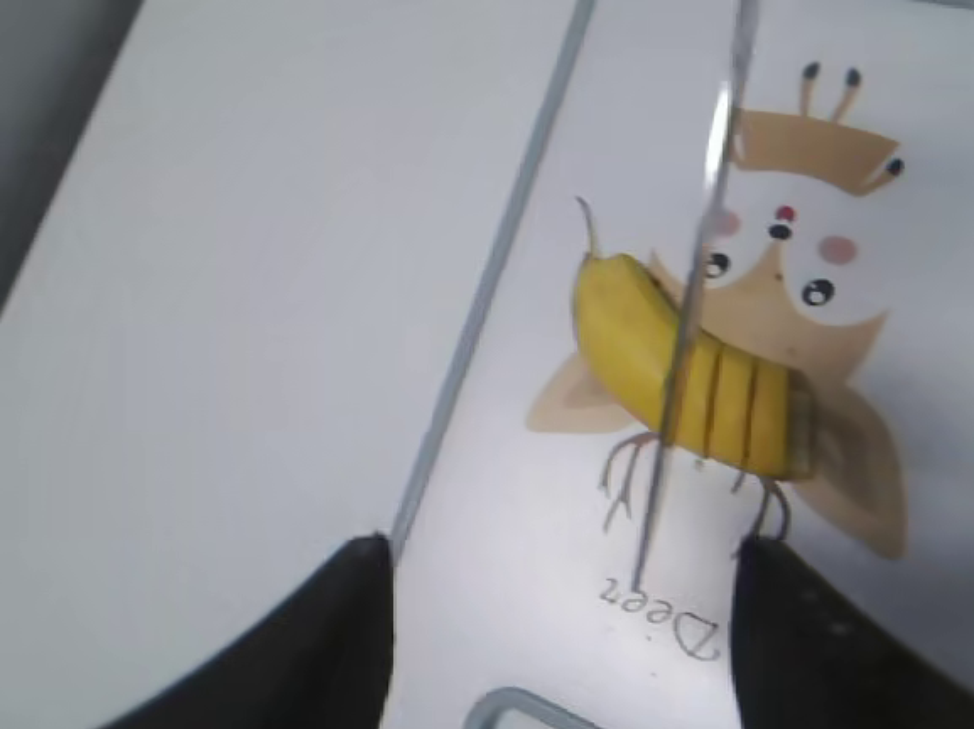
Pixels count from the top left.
gripper pushed 9.2 centimetres where it points... still short of the grey knife blade at (730,97)? Yes or no?

yes

gripper pushed 7 centimetres where it points... still short of the banana at (632,341)? Yes or no?

yes

In this picture, the grey knife blade at (730,97) is left of the gripper or right?

right

How far must the arm move sideways so the gripper is aligned with the banana at (632,341)?

right by 2.5 centimetres

quick one: wrist camera frame, up or down for the fingers to point at the grey knife blade at (730,97)

up

